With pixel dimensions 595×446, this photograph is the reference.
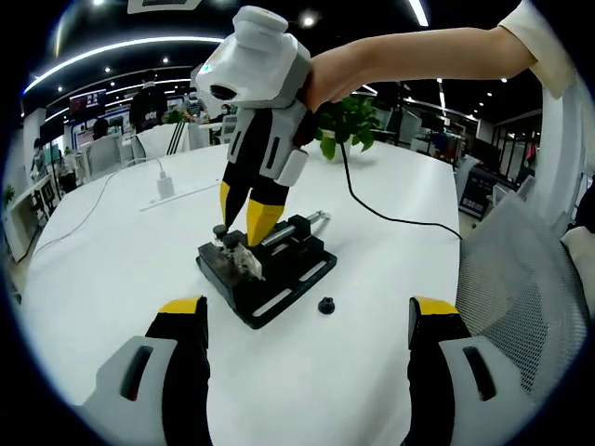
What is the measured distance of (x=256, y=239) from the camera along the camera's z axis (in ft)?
0.583

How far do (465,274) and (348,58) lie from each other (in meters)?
0.370

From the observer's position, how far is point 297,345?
161 millimetres

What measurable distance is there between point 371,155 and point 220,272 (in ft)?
3.487

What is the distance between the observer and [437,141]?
3901mm

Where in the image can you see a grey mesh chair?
(521, 279)

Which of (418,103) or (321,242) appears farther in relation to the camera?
(418,103)

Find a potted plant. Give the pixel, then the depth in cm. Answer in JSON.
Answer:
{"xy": [349, 125], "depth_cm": 67.8}

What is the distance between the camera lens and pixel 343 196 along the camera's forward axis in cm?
48.1

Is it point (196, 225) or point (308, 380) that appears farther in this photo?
point (196, 225)

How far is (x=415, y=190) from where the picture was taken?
59.9cm

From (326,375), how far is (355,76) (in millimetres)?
263

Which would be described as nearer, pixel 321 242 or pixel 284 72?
pixel 284 72

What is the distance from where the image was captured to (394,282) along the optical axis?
240 mm

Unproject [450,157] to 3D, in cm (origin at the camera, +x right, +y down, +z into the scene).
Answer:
(368.3, -152.3, 382.1)

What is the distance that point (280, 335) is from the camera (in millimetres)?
169

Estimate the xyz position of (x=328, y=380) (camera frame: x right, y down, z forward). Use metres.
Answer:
(0.021, 0.145, 0.129)

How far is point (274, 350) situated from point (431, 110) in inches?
250.64

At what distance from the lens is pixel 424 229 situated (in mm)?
369
